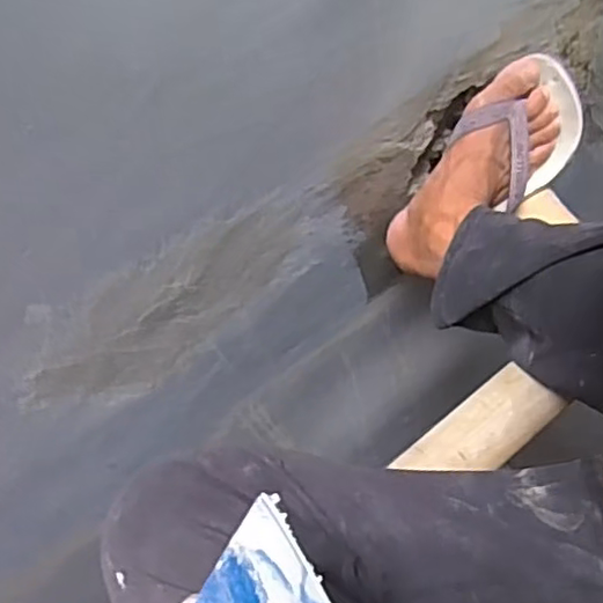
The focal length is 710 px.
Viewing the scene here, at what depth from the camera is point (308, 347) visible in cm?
88.4

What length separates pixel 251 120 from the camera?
56.4 cm

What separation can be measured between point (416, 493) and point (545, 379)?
161 mm

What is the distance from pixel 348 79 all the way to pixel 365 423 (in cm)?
73.3

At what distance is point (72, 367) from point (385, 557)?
13.21 inches

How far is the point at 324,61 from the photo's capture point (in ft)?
1.86

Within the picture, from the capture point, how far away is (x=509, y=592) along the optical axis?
1.421 ft

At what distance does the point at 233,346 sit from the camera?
30.44 inches

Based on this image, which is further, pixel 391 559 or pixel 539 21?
pixel 539 21

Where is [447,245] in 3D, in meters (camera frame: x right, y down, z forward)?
(0.135, -0.050, 0.654)

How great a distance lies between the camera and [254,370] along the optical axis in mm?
843

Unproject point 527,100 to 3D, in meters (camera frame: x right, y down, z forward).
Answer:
(0.209, -0.183, 0.662)

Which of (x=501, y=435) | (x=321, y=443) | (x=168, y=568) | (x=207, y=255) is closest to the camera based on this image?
(x=168, y=568)

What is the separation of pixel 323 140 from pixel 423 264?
14.8cm

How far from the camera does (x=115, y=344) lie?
2.150ft

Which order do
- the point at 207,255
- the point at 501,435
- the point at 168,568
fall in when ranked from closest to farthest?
the point at 168,568, the point at 501,435, the point at 207,255

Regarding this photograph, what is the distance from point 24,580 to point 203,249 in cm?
54.2

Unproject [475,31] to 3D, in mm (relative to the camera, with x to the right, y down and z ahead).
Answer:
(150, -225, 627)

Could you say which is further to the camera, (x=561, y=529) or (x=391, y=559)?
(x=561, y=529)

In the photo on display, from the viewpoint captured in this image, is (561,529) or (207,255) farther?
(207,255)

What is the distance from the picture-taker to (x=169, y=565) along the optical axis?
406 mm

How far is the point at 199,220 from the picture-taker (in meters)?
0.60

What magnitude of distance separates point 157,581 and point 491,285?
33.7 cm
